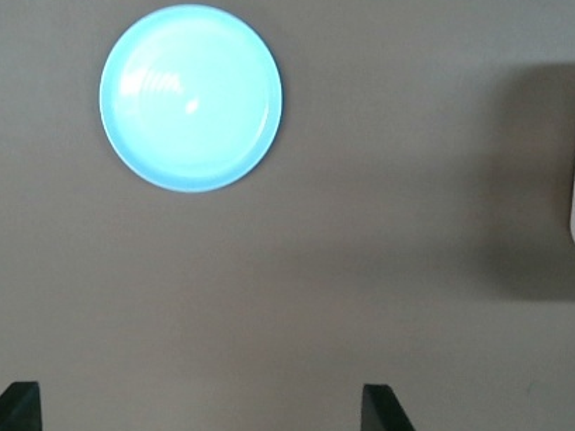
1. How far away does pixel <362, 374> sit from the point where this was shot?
About 631 mm from the camera.
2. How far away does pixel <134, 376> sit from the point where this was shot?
About 609 mm from the camera.
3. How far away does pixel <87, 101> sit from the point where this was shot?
About 551 mm from the camera.
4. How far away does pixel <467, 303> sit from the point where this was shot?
About 627 mm from the camera.
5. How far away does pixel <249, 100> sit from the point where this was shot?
About 561 mm from the camera.
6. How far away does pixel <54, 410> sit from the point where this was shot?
About 607 mm from the camera.
